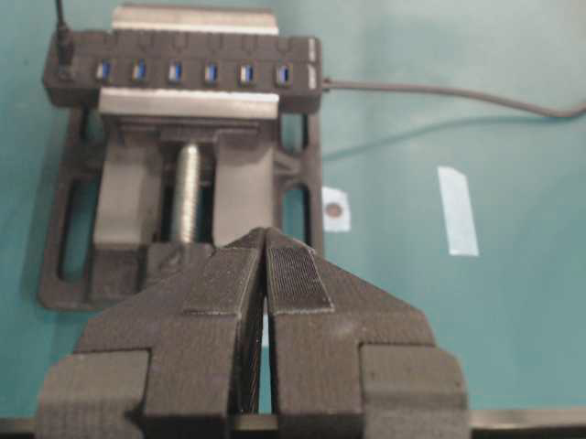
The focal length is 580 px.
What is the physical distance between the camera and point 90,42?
1.064ft

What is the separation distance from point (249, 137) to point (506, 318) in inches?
7.02

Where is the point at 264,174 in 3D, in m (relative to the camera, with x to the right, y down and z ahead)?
(-0.010, -0.023, 0.325)

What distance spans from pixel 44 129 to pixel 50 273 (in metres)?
0.104

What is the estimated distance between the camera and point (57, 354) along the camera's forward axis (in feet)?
1.001

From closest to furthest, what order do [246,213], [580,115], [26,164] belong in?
[246,213] → [26,164] → [580,115]

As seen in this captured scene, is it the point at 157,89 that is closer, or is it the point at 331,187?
the point at 157,89

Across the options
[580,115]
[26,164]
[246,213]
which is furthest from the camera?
[580,115]

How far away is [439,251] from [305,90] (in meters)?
0.124

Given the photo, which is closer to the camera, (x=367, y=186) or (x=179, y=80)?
(x=179, y=80)

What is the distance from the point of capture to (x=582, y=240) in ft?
1.167

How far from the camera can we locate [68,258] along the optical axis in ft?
1.069

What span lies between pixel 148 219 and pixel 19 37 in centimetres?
18.5

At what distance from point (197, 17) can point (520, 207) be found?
228 millimetres

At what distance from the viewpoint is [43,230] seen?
1.096ft

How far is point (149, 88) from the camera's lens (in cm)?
31.5

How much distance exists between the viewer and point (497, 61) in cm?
41.3

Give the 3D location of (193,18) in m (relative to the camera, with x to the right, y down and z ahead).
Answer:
(-0.052, -0.116, 0.340)

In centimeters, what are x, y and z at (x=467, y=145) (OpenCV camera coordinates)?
(12.1, -4.6, 38.0)

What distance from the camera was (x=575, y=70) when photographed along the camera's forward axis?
41.5cm

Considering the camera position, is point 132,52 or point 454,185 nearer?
point 132,52

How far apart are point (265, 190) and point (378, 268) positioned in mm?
81

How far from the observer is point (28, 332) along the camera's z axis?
30.9 cm
